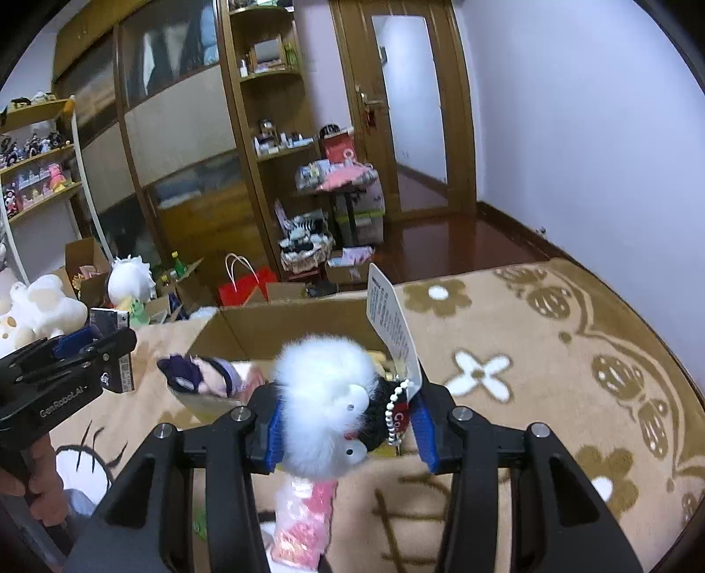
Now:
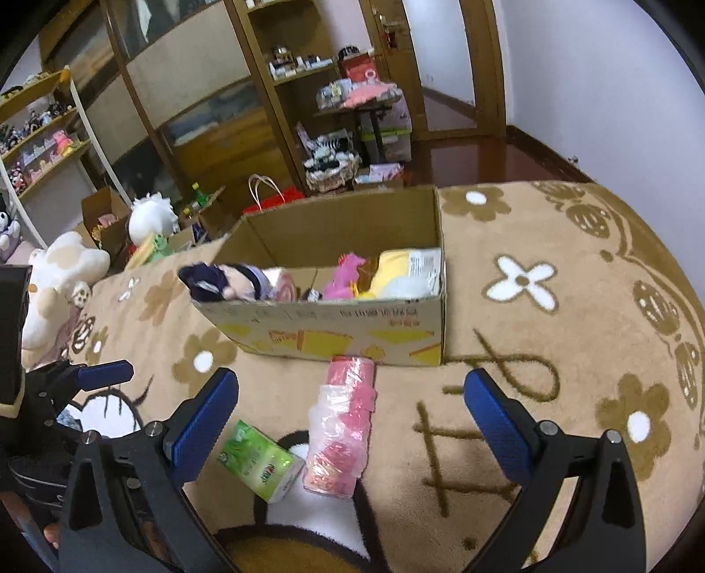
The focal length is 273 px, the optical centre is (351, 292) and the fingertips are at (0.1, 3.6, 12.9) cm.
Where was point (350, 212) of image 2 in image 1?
[318, 314]
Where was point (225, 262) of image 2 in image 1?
[200, 356]
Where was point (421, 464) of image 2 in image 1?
[380, 542]
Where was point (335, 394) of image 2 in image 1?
[299, 482]
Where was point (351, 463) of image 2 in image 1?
[314, 541]
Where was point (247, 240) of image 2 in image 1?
[221, 331]
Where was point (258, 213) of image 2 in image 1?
[232, 304]
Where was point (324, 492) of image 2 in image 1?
[291, 564]
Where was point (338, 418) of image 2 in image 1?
[302, 502]
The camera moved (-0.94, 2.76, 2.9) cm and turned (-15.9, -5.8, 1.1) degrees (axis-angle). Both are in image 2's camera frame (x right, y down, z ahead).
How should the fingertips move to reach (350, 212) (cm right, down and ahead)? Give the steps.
In image 1: (318, 314)
Lens distortion: too large to triangulate
Depth ≈ 29.6 cm
Right of the camera ≈ -0.2 cm
Down from the camera ≈ -9.0 cm
From the fingertips = (right, down, depth) - fingertips = (-0.2, -9.0, 29.6) - (0.1, 3.6, 12.9) = (-0.3, -12.6, 16.7) cm
If I closed now, would that point be between the fingertips? no
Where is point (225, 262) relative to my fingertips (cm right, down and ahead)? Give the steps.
In image 1: (200, 356)
Lens distortion: too large to triangulate
Depth ≈ 29.5 cm
Right of the camera ≈ -14.8 cm
Down from the camera ≈ -3.5 cm
From the fingertips = (right, down, depth) - fingertips = (-14.8, -3.5, 29.5) - (0.1, 3.6, 12.9) = (-14.9, -7.1, 16.6) cm
If I closed now, would that point be between the fingertips? no
